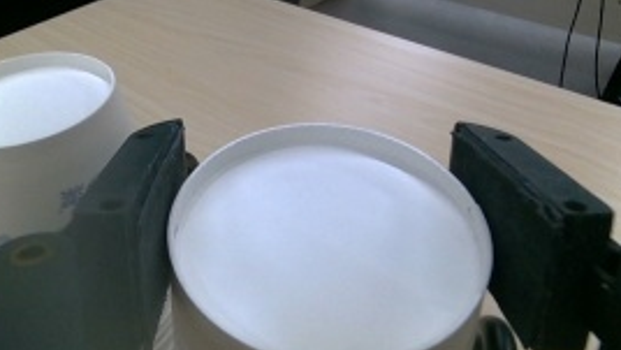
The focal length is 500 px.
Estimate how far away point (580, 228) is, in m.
0.069
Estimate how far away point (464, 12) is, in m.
1.576
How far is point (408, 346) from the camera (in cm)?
6.9
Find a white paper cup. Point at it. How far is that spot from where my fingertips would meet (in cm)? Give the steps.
Where the fingertips would meet: pixel (311, 165), depth ≈ 11.2 cm
White paper cup: pixel (330, 239), depth ≈ 8.4 cm
Forward = object depth - fingertip depth = 8.4 - 11.2 = -2.8 cm
Right of the fingertips ≈ 0.1 cm
Down from the fingertips ≈ 1.0 cm
Straight-line distance = √(forward² + right² + down²) = √((-2.8)² + 0.1² + 1.0²) = 3.0 cm
